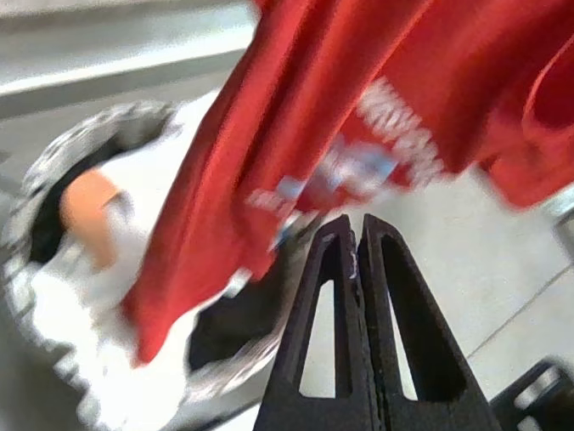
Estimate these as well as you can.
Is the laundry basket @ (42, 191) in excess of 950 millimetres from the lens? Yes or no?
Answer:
no
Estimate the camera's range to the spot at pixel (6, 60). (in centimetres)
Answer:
It's roughly 85.0 centimetres from the lens.
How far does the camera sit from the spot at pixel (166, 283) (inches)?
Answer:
Roughly 20.2 inches from the viewpoint.
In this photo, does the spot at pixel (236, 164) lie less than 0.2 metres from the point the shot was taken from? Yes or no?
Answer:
no
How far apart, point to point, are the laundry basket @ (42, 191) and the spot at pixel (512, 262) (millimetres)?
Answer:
It's about 1212 millimetres.
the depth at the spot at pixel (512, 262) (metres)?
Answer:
Looks like 1.453 metres.
